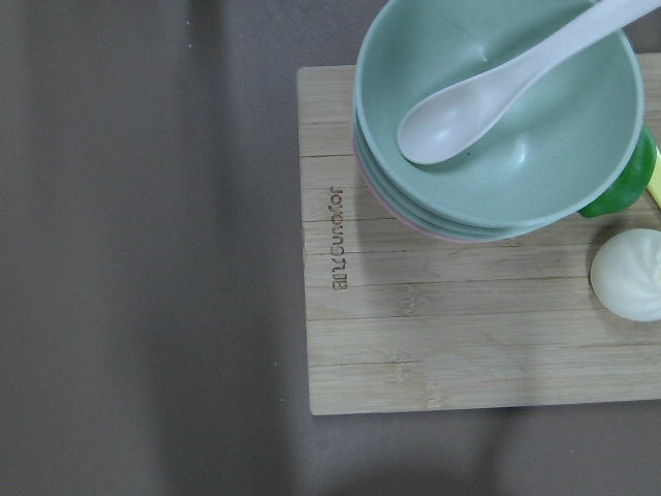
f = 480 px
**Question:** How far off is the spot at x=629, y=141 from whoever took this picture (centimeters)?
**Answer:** 22.1 centimeters.

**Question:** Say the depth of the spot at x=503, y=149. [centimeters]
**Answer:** 27.4 centimeters.

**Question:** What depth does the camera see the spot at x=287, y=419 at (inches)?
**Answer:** 13.1 inches.

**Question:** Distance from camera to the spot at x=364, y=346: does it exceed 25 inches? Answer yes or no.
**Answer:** No.

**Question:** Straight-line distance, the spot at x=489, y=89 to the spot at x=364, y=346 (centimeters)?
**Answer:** 17.7 centimeters.

